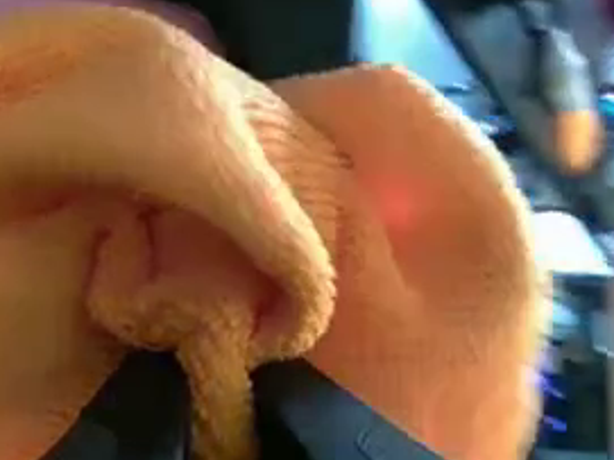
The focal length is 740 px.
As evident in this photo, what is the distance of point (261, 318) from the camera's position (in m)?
0.09

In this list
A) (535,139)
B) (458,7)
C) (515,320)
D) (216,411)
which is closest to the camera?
(216,411)

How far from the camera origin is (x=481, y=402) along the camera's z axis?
104mm

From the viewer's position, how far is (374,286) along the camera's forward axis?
104 millimetres

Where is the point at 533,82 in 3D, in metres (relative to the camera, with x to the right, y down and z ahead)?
(0.402, -0.271, 1.445)

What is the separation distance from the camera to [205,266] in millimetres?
87

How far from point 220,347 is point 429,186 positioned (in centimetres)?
3.9

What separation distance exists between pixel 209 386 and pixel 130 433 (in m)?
0.02

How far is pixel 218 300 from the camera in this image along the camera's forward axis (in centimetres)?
8.5

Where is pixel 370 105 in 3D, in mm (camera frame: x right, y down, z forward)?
(8, -17, 106)

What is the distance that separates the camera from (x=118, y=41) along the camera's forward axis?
0.09 m

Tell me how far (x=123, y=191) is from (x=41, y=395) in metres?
0.03

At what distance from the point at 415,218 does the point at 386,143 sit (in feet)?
0.04

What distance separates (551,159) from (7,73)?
1557 mm

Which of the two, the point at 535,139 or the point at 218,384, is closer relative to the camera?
the point at 218,384

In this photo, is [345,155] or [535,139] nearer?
[345,155]

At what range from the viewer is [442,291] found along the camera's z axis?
10.6 cm

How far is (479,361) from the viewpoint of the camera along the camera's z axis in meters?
0.10

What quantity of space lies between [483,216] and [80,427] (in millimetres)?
62

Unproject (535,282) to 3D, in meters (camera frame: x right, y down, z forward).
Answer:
(0.030, 0.007, 0.106)

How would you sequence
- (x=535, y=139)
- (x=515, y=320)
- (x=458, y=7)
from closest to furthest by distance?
(x=515, y=320), (x=458, y=7), (x=535, y=139)

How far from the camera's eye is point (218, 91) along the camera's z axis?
0.291ft
